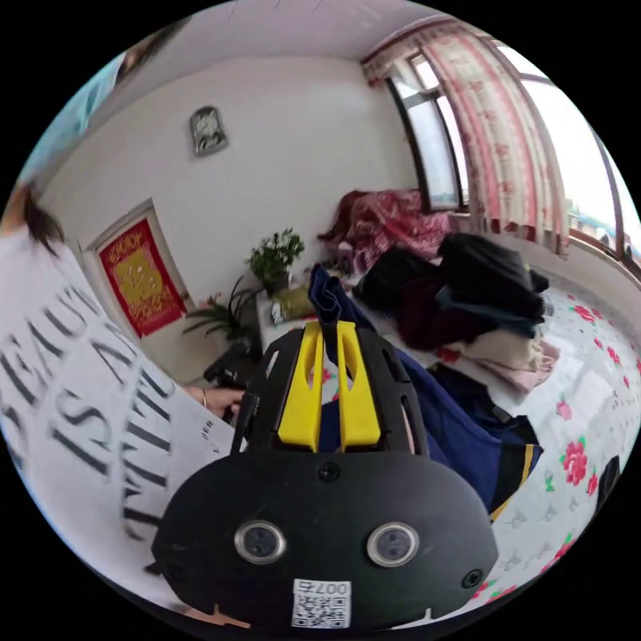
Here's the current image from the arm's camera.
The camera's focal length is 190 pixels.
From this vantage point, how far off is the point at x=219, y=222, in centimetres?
approx. 153.4 cm

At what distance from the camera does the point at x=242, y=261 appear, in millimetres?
approx. 1802 mm

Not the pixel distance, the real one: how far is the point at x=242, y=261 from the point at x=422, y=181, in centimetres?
approx. 206.5 cm

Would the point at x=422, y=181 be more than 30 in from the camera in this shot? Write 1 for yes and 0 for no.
1

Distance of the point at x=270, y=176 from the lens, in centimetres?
approx. 148.3 cm

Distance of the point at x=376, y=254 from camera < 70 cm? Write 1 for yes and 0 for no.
0

